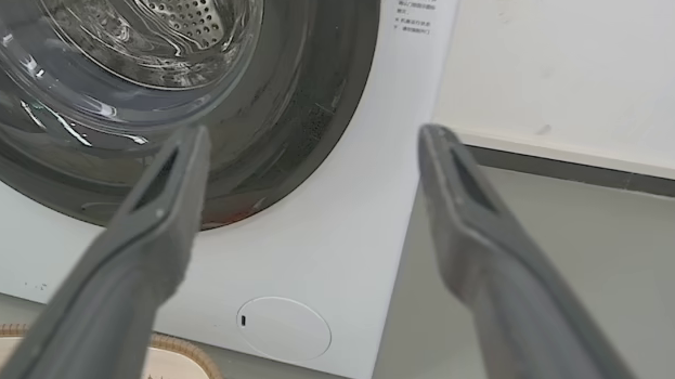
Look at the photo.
Which of the hatch at [284, 328] and point [67, 144] is at the front, depth-wise?
Options: point [67, 144] | the hatch at [284, 328]
point [67, 144]
Estimate depth: point [242, 27].
Options: 92.2 centimeters | 49.5 centimeters
49.5 centimeters
How far away from the viewer does point [428, 93] sit?
Options: 45.5 centimeters | 24.2 centimeters
45.5 centimeters
From where this photo was taken, how far away is point [254, 260]?
Options: 632.6 centimeters | 59.8 centimeters | 131.3 centimeters | 288.3 centimeters
59.8 centimeters
Estimate the camera's range to point [519, 22].
Options: 97.7 centimeters | 22.6 centimeters | 47.0 centimeters
97.7 centimeters
Depth of point [298, 145] from the viewer?
Options: 79.0 centimeters | 45.6 centimeters | 137.0 centimeters | 26.3 centimeters
45.6 centimeters
How much distance lies between point [242, 27] and the hatch at [284, 328], point to point?
Options: 35.4 centimeters | 69.5 centimeters
35.4 centimeters
